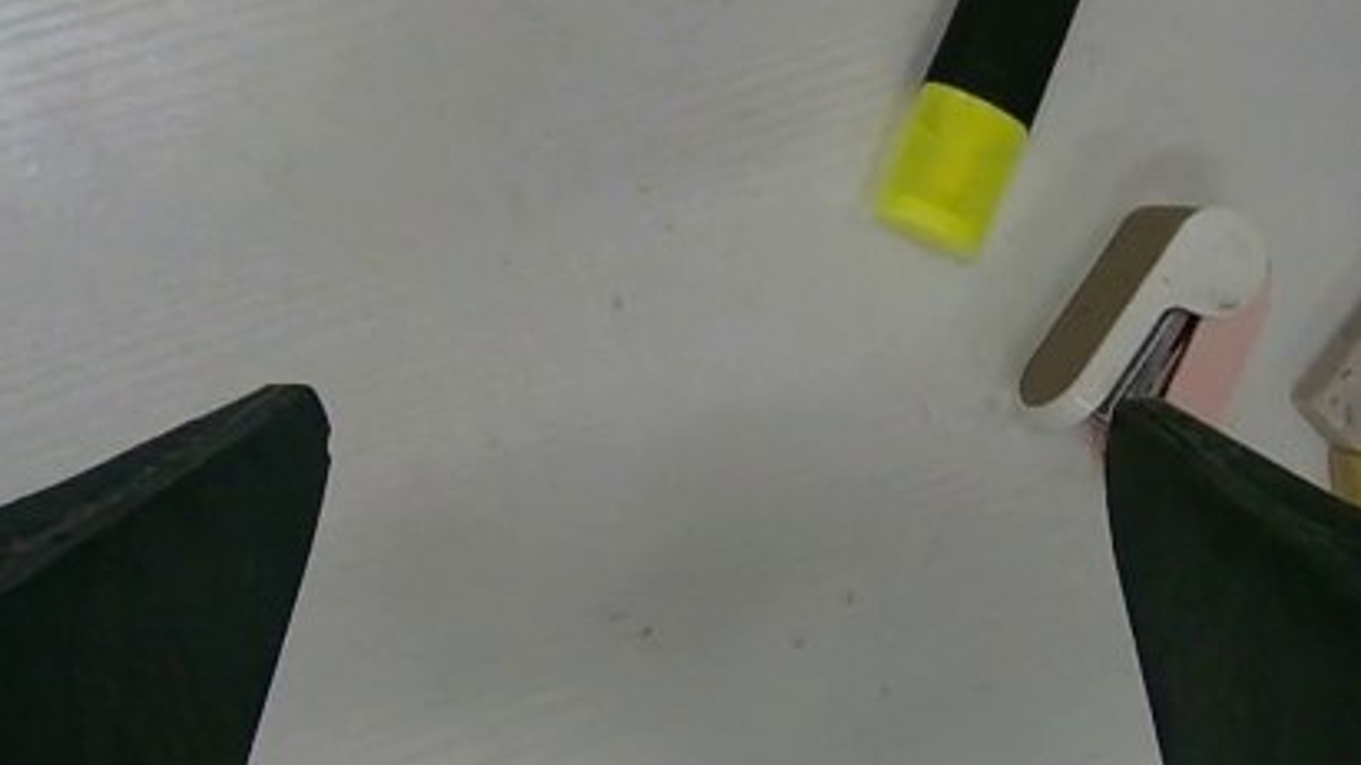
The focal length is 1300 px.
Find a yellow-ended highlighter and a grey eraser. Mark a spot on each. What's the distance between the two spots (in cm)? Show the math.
Yellow-ended highlighter: pixel (1001, 51), depth ≈ 28.8 cm
Grey eraser: pixel (1359, 382), depth ≈ 32.2 cm
Offset across the image ≈ 12.3 cm
Depth offset = 32.2 − 28.8 = 3.4 cm
Straight-line distance = √(offset across the image² + depth offset²) = √(12.3² + 3.4²) = 12.8 cm
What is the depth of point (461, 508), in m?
0.275
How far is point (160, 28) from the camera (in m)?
0.256
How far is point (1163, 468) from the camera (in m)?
0.129
